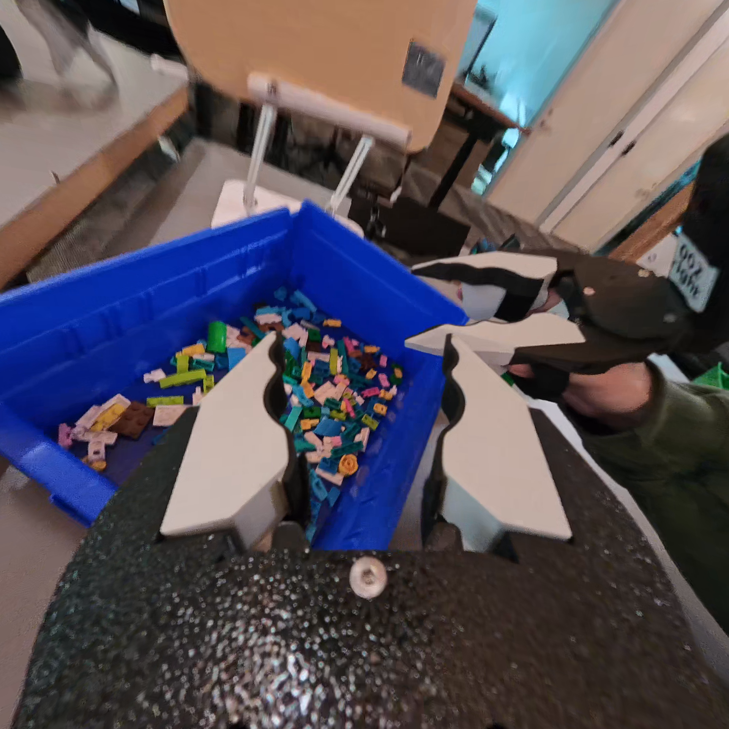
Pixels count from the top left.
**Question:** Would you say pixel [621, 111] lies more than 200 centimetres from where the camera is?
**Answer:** yes

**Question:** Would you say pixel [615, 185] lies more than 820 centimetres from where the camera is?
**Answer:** no

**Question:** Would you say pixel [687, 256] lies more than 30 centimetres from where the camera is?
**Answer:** no

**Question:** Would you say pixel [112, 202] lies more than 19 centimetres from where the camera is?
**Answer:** yes

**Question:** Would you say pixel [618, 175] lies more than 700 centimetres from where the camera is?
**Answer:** no

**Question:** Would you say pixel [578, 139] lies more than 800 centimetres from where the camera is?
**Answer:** no

